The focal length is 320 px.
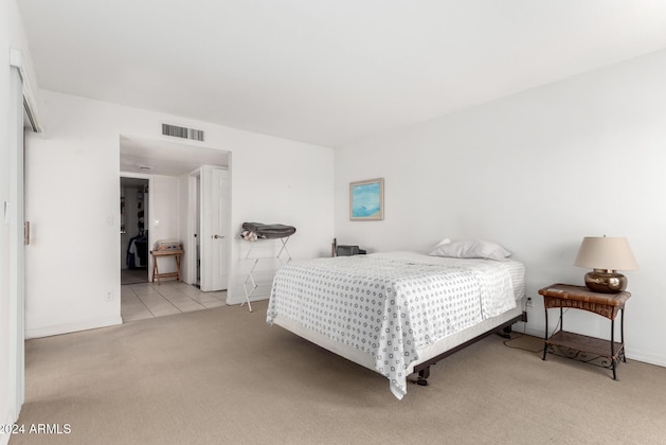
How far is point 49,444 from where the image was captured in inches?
67.7

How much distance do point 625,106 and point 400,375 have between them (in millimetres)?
3174

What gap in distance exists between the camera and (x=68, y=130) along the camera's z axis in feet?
11.8

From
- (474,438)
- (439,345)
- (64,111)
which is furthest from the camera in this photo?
(64,111)

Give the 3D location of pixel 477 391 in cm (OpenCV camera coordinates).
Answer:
(104, 122, 227)

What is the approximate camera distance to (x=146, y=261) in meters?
8.38

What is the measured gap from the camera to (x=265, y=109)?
162 inches

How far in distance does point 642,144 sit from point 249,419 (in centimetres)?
388

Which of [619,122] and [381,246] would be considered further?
[381,246]

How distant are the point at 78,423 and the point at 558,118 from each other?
4702 millimetres

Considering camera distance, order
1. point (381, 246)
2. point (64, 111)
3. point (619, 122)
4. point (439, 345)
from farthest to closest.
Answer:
point (381, 246) > point (64, 111) > point (619, 122) > point (439, 345)

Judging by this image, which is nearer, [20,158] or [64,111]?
[20,158]

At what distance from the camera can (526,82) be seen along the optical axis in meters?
3.33

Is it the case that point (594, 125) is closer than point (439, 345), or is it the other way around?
point (439, 345)

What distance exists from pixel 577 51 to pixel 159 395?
4.32m

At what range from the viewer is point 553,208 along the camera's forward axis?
131 inches

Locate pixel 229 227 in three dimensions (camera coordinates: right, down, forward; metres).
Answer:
(-1.60, 0.07, 4.90)

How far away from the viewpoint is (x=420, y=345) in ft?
7.06

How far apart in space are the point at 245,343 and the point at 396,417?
179 cm

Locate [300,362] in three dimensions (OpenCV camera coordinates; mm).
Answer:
(-286, 1222, 2755)

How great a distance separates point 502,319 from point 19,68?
4.29 m

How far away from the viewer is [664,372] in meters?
2.57

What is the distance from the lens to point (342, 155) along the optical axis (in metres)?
5.92
